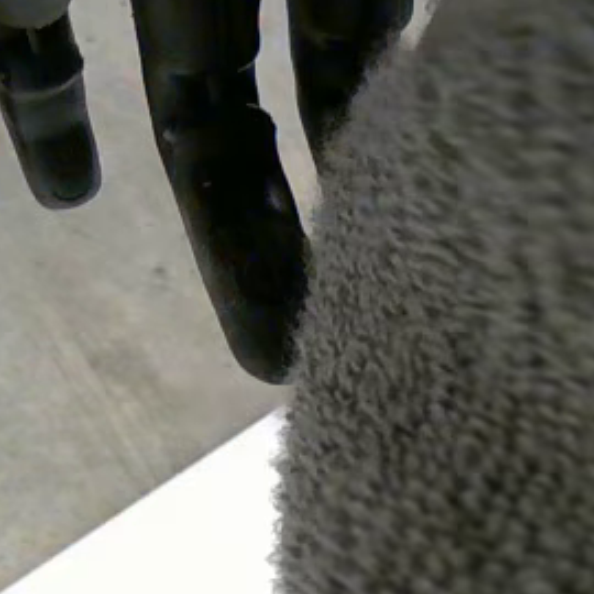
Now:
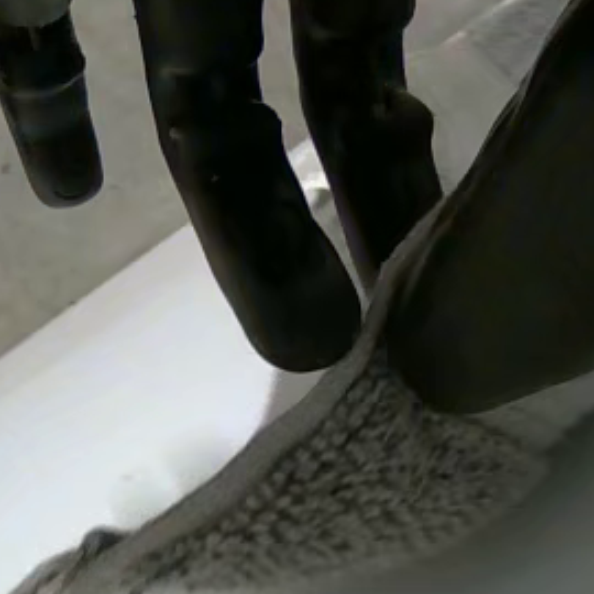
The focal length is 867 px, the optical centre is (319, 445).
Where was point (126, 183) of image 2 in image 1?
out of view
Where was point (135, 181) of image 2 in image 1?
out of view
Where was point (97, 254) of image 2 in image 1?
out of view
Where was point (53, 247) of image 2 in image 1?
out of view
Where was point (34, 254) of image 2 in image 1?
out of view
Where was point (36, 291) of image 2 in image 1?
out of view
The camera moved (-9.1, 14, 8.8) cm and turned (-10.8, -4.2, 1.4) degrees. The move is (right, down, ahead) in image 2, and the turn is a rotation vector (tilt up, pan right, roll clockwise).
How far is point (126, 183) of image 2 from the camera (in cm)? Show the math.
Match in image 1: out of view, so can't triangulate
Estimated depth ≈ 61.2 cm
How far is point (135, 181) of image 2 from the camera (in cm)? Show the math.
Match in image 1: out of view, so can't triangulate
Estimated depth ≈ 61.4 cm
